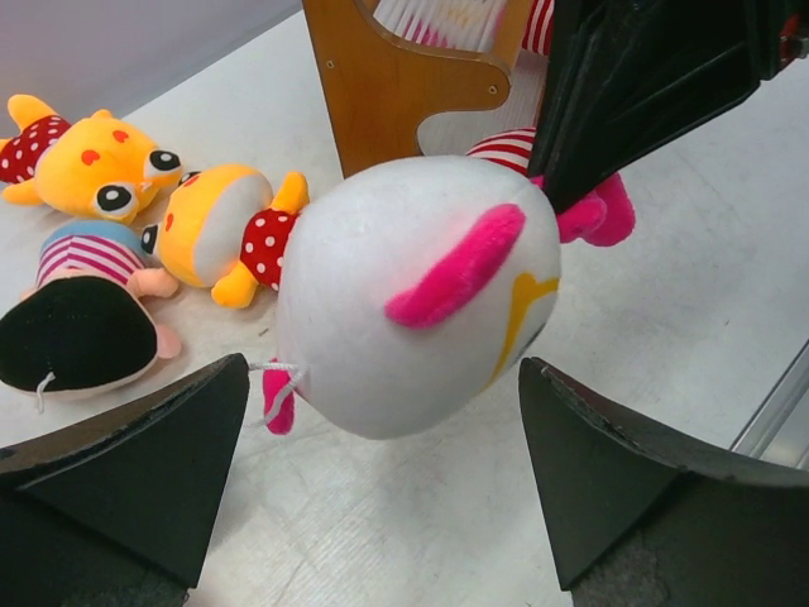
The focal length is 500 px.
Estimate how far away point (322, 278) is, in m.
0.144
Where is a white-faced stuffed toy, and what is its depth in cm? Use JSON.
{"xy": [420, 278], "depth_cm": 13.5}
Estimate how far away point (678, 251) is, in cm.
46.2
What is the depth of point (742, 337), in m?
0.420
